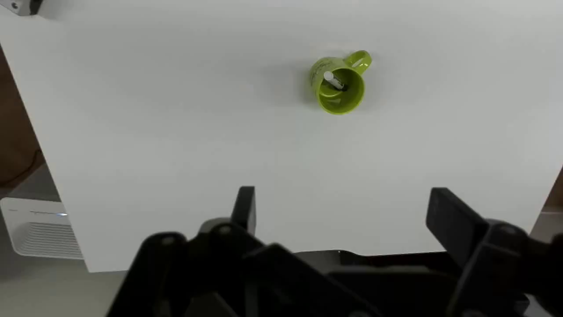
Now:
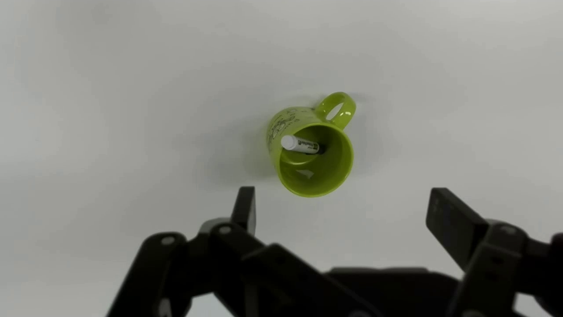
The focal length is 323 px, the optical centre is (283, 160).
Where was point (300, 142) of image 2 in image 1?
[334, 77]
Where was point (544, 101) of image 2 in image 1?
[506, 74]
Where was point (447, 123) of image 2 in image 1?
[434, 82]
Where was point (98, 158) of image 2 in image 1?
[202, 75]
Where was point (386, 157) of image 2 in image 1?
[388, 100]
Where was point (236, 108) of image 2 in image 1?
[293, 52]
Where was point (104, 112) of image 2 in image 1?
[211, 45]
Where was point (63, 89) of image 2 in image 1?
[190, 27]
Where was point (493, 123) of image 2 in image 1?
[467, 86]
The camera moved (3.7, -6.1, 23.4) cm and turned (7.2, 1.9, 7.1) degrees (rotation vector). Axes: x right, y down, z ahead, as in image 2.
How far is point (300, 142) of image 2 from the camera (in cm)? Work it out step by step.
Same point in image 1: (334, 77)
Lens distortion: small
Without the rotation = (334, 77) rotated by (-7.2, -1.9, -7.1) degrees = (314, 114)
Shift in y = 114 − 142 = -28 px
Pixels from centre = 114 − 160 = -46 px
Depth = (focal length × move down − pixels from centre × move ahead) / shift = (323 × (-6.1) − (-46) × 23.4) / (-28) = (-1970.3 − (-1076.4)) / (-28) = -893.9 / (-28) = 31.9 cm
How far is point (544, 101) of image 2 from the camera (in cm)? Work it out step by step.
Same point in image 1: (506, 74)
Lens distortion: small
Without the rotation = (506, 74) rotated by (-7.2, -1.9, -7.1) degrees = (475, 93)
Shift in x = 475 − 544 = -69 px
Pixels from centre = 475 − 283 = 192 px
Depth = (focal length × move right − pixels from centre × move ahead) / shift = (323 × 3.7 − 192 × 23.4) / (-69) = (1195.1 − 4492.8) / (-69) = -3297.7 / (-69) = 47.8 cm
